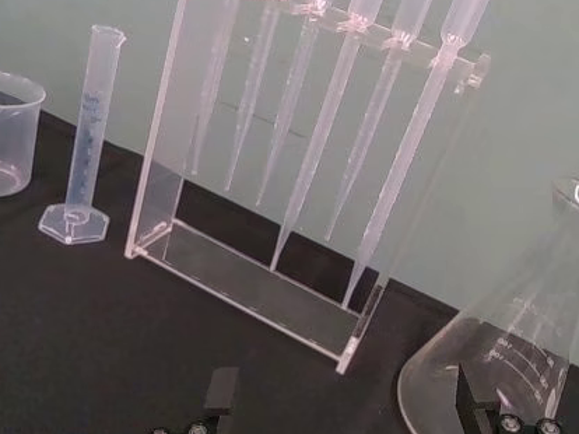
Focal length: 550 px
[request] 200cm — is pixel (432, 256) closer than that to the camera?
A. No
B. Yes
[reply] B. Yes
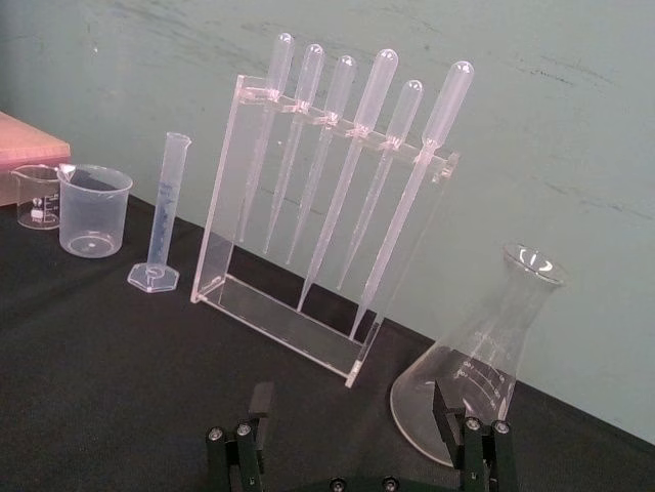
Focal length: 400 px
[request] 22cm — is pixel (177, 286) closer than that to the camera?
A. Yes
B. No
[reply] B. No
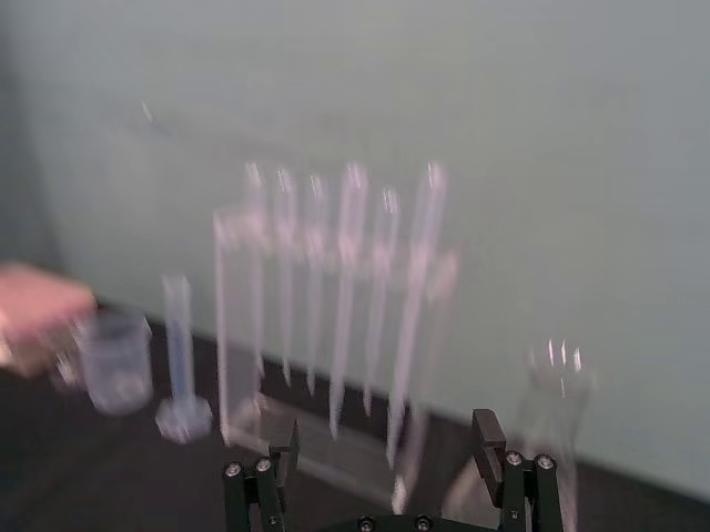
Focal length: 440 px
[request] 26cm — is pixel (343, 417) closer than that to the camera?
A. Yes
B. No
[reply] B. No
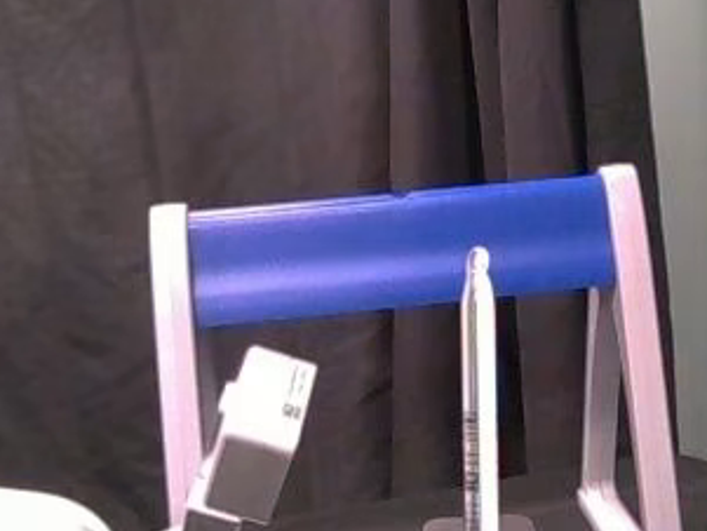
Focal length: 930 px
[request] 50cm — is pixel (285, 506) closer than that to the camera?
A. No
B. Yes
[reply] A. No
